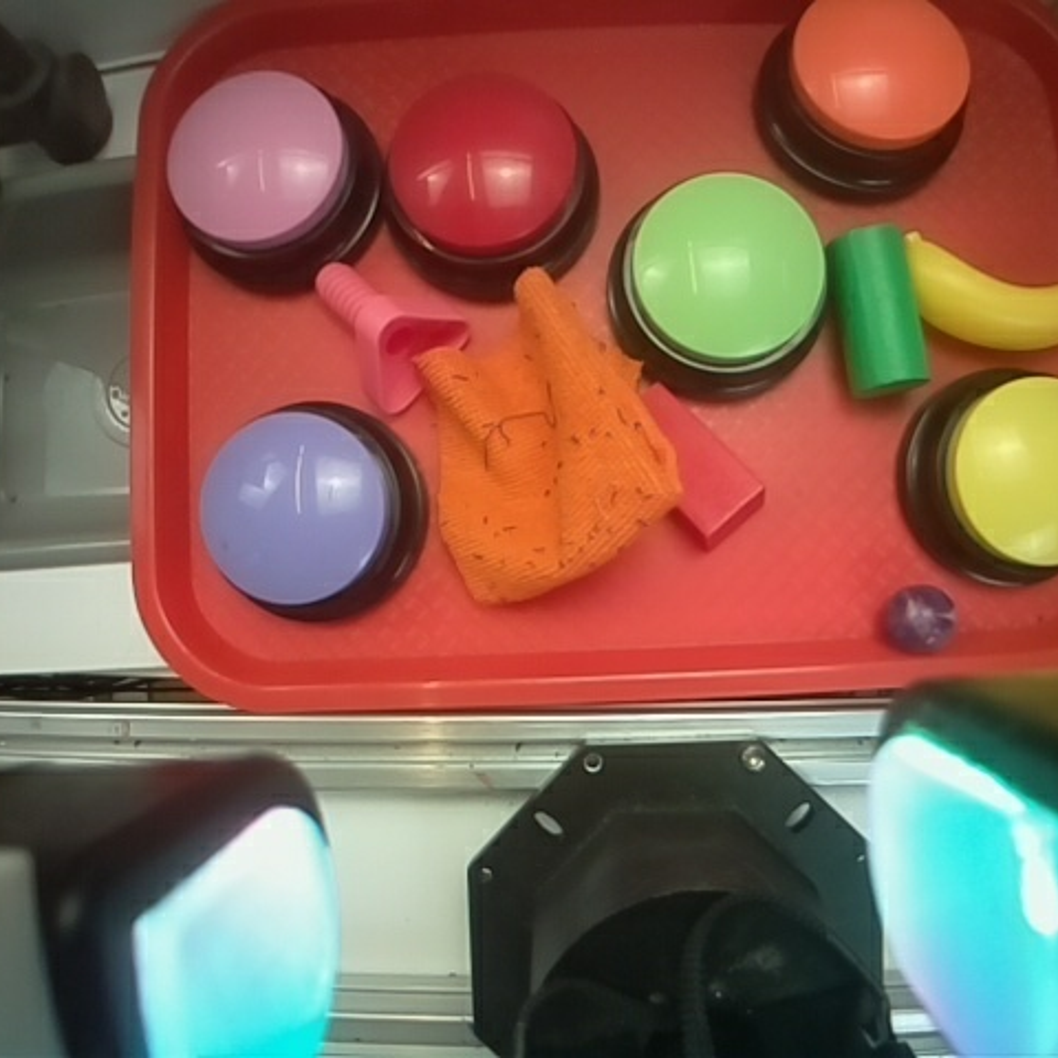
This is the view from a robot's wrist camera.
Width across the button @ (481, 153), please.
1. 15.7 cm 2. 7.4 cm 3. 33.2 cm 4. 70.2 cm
2
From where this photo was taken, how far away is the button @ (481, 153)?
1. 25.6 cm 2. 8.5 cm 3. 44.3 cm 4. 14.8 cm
1
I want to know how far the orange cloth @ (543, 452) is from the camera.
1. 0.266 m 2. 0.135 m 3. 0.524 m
1
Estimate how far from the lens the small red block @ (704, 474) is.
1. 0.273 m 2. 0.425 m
1
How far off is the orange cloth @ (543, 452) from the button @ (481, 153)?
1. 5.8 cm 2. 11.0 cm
2
